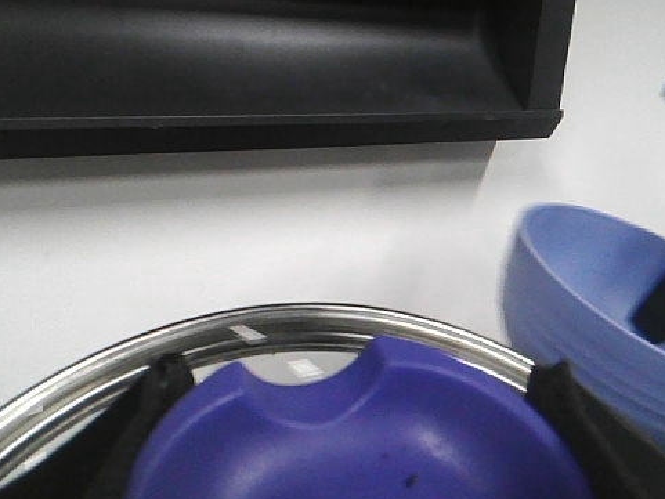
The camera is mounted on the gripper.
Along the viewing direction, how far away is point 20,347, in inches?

18.5 in.

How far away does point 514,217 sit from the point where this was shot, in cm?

62.3 cm.

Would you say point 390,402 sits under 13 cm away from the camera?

Yes.

